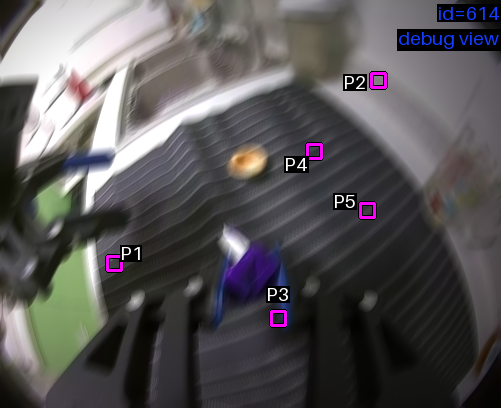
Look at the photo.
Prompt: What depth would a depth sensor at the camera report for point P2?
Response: 8.0 inches.

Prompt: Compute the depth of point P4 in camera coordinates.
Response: 8.5 inches.

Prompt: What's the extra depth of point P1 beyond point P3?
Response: 2.0 inches.

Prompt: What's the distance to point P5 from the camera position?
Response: 7.0 inches.

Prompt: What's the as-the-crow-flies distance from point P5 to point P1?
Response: 12.3 inches.

